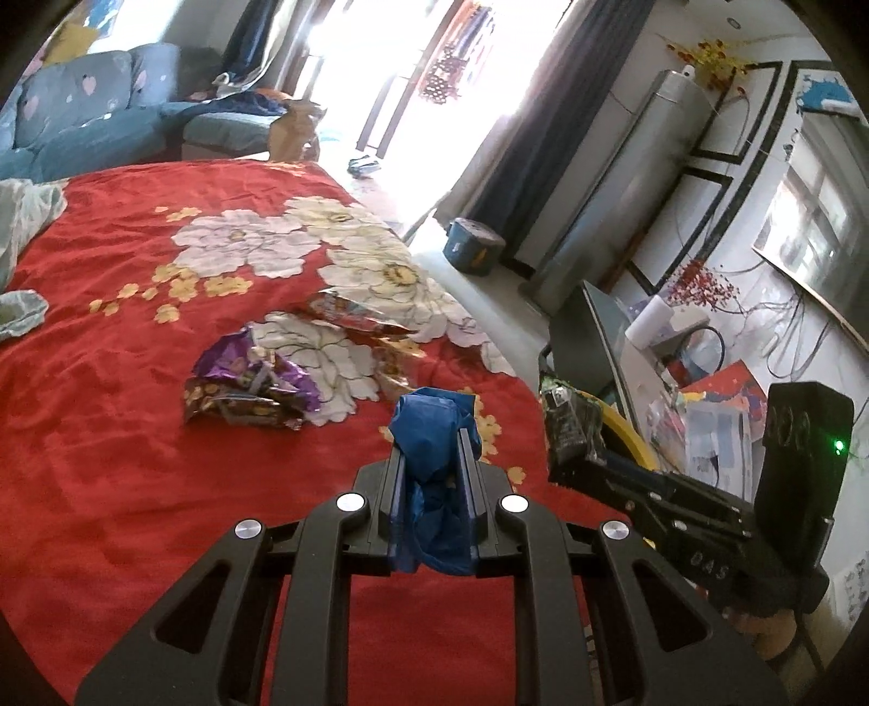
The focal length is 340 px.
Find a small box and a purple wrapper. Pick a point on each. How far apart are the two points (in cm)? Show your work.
Small box: pixel (475, 246), depth ≈ 177.9 cm
Purple wrapper: pixel (237, 361), depth ≈ 17.9 cm
Difference across the image ≈ 71.4 cm
Depth difference = 177.9 − 17.9 = 160.0 cm
Total distance = √(difference across the image² + depth difference²) = √(71.4² + 160.0²) = 175.2 cm
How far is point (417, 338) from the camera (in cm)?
30.4
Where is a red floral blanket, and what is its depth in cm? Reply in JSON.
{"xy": [158, 258], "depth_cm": 22.5}
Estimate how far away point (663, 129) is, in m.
1.14
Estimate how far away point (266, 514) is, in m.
0.14
